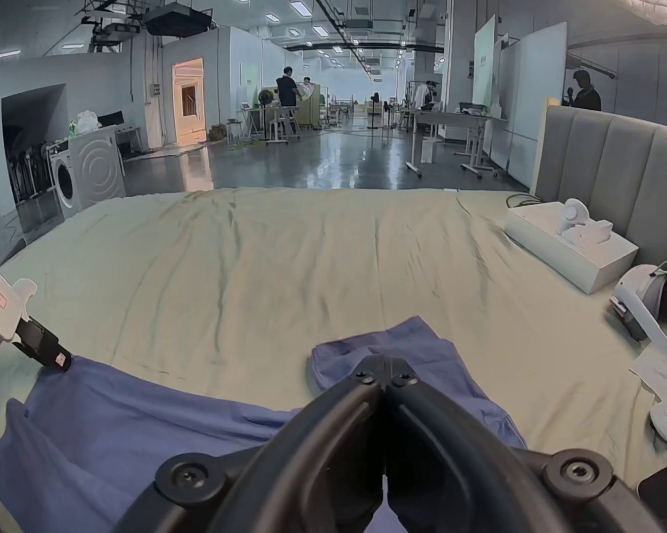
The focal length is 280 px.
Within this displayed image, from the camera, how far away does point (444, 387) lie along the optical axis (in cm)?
29.1

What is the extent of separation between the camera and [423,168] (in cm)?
325.1

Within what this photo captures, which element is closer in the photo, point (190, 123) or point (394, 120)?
point (394, 120)

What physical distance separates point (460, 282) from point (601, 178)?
0.532m

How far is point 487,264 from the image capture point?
0.495m

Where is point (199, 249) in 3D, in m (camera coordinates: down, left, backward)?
(-0.033, 0.306, -0.601)

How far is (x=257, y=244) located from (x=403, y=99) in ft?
21.325

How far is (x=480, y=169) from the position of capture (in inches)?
125.27

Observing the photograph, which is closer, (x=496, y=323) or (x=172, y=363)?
(x=172, y=363)

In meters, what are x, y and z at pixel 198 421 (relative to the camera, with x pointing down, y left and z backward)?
(0.174, 0.157, -0.270)

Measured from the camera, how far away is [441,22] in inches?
184.26

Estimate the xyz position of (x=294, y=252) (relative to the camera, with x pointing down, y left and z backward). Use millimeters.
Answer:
(-27, 81, -575)

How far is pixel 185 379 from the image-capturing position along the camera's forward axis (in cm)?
31.7

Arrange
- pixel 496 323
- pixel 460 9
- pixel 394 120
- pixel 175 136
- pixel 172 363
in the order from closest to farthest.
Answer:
pixel 172 363
pixel 496 323
pixel 460 9
pixel 394 120
pixel 175 136

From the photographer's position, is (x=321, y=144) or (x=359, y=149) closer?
(x=359, y=149)

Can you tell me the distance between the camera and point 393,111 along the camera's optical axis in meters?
5.576

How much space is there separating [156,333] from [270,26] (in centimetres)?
820.5

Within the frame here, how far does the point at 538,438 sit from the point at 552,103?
1039 mm

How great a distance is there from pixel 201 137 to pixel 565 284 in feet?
26.436

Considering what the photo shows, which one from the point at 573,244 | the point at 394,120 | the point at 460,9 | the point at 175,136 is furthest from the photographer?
the point at 175,136

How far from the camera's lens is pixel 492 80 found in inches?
105.23

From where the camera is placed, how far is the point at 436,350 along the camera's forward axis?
1.120ft
